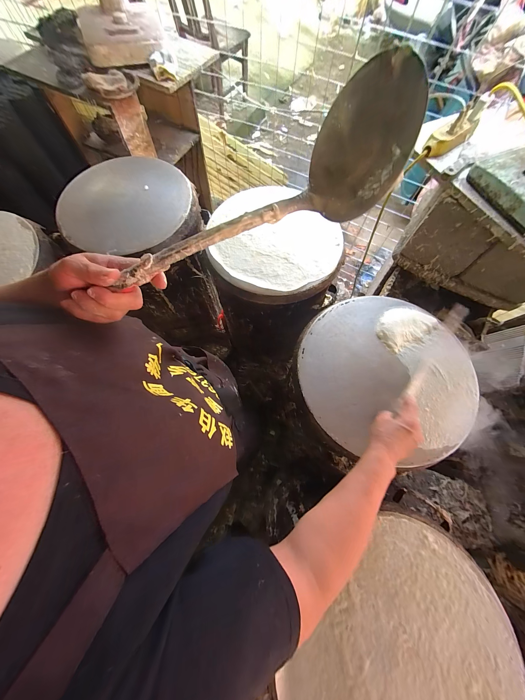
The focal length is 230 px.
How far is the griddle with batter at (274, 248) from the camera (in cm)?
61.9
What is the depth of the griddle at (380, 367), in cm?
50.0
